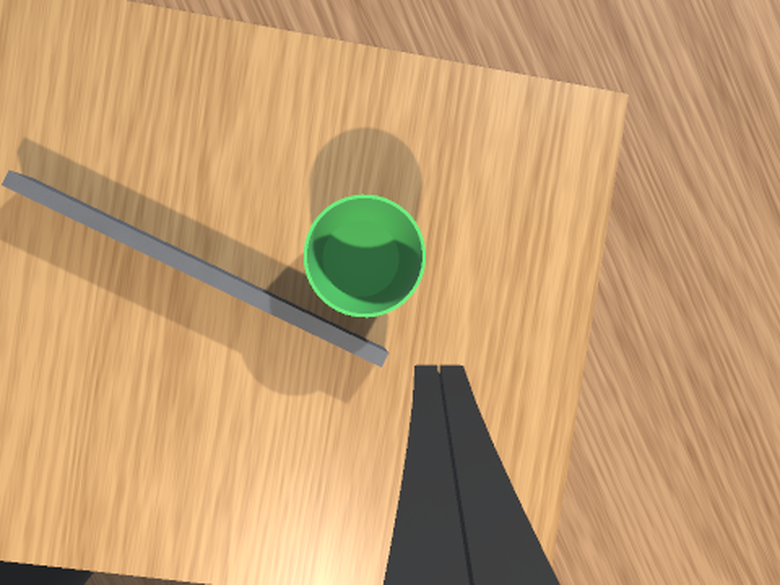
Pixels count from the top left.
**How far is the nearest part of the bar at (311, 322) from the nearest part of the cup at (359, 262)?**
1 cm

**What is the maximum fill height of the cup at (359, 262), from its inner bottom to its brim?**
4 cm

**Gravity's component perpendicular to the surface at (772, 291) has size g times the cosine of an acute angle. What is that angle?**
0°

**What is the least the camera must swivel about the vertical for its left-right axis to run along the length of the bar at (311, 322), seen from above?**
26°

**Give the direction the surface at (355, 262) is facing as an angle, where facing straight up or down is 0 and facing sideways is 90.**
0°

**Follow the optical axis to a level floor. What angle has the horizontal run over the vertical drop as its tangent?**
6°

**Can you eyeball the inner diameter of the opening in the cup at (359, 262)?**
6 cm

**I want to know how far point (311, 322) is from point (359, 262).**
5 cm

